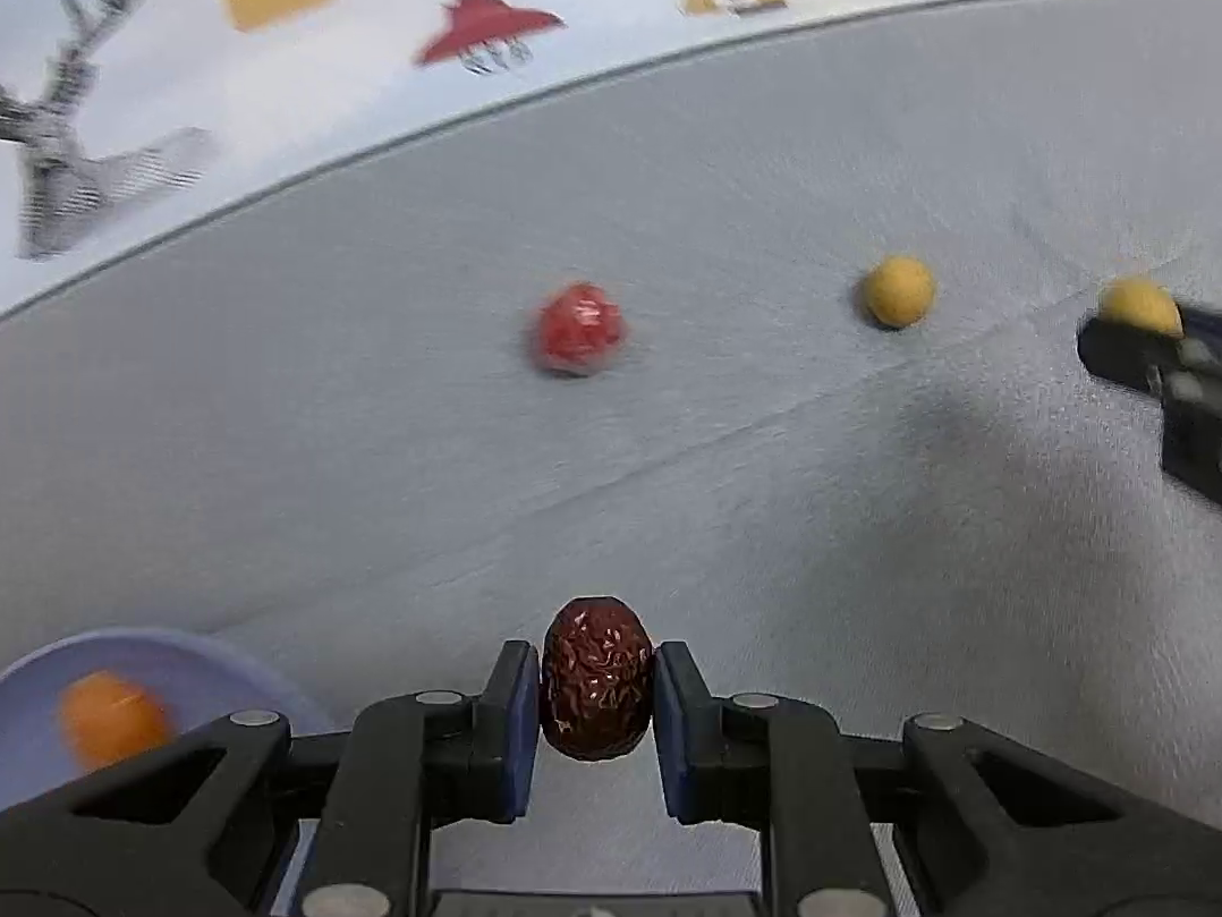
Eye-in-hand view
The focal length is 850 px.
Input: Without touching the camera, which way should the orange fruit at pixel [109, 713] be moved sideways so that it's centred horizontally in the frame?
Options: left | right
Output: right
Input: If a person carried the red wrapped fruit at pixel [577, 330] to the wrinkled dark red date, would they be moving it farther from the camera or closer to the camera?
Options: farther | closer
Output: closer
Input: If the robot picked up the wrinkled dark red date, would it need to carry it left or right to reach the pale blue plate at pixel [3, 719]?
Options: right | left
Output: left
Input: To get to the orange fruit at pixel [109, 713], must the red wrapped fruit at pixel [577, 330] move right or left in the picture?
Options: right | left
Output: left
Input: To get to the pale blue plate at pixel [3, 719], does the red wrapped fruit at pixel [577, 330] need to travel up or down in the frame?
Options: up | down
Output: down
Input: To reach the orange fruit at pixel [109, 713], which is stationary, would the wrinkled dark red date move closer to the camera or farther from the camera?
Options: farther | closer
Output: farther
